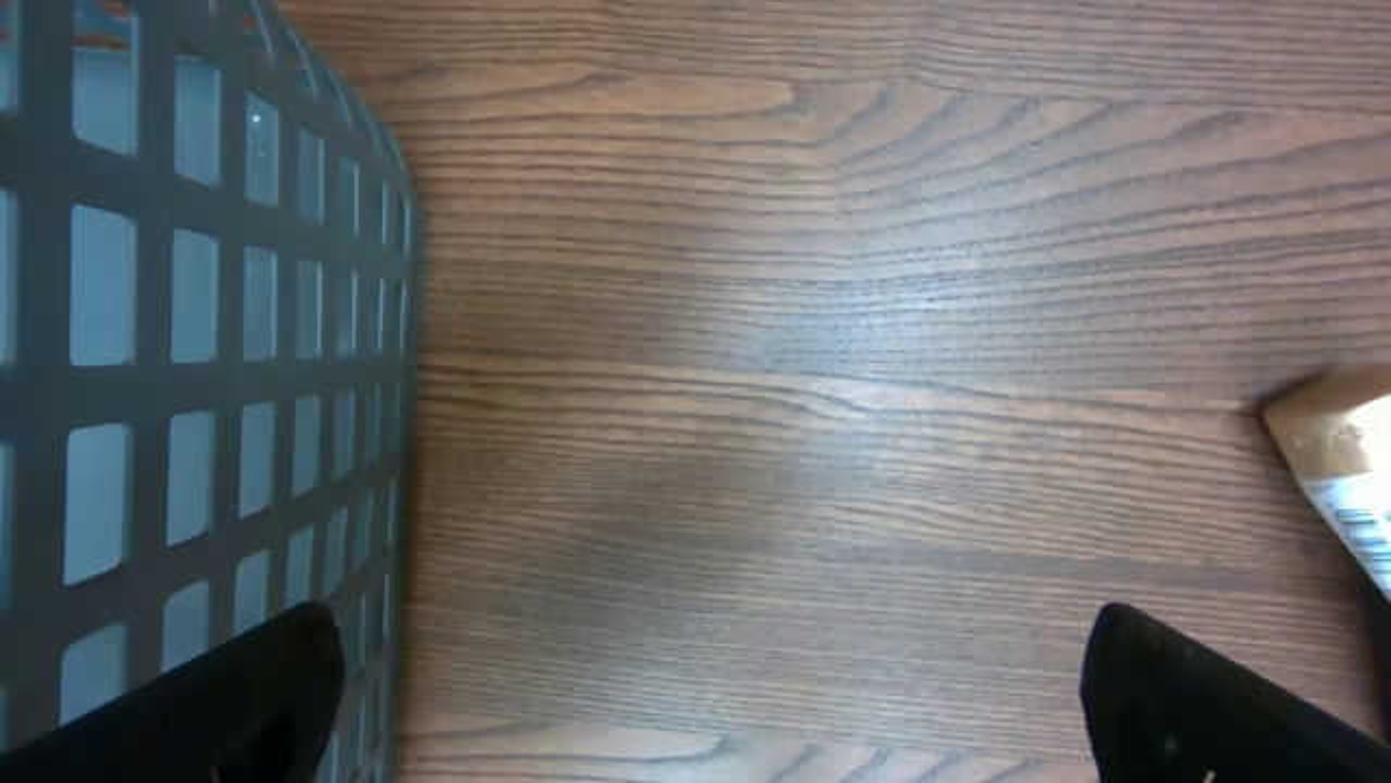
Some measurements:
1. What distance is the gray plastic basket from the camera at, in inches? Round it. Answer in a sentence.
The estimated depth of the gray plastic basket from the camera is 6 in.
